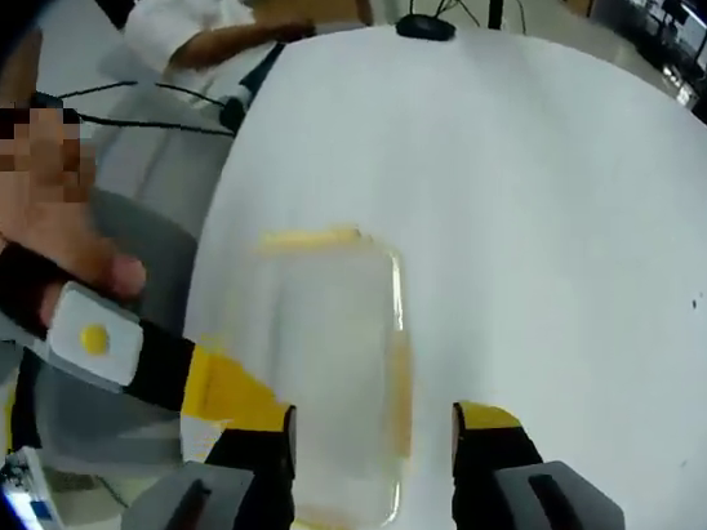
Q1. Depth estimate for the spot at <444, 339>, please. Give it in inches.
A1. 7.4

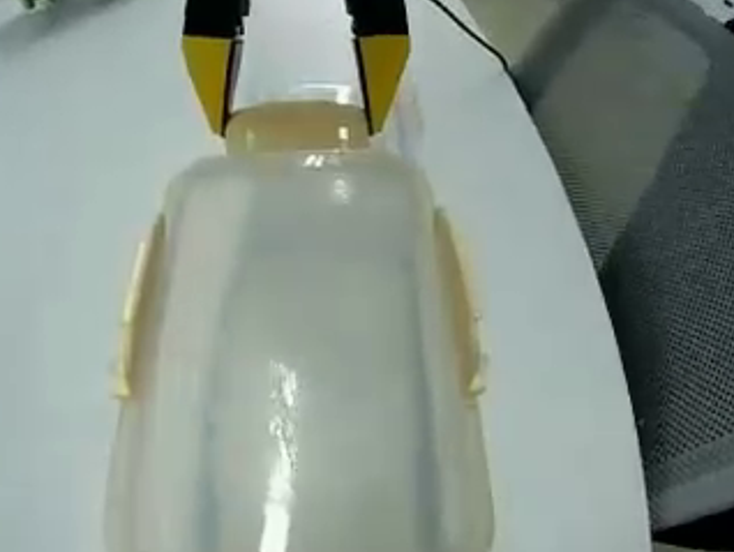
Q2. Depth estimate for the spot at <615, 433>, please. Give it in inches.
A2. 9.1

